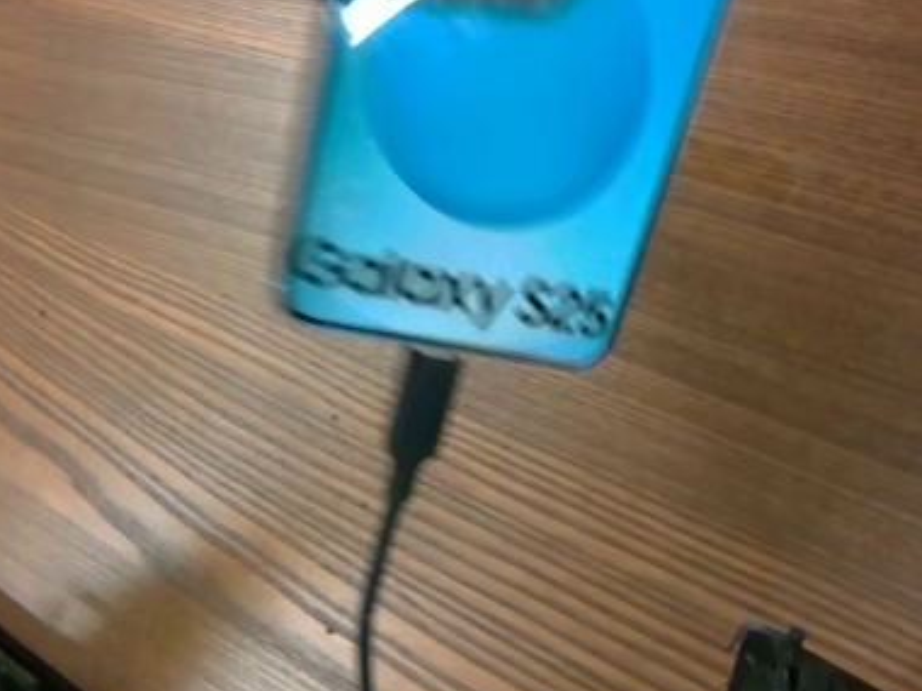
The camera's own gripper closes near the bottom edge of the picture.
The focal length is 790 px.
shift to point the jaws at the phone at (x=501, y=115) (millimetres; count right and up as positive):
[26, 56]
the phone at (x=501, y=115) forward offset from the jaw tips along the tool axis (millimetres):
73
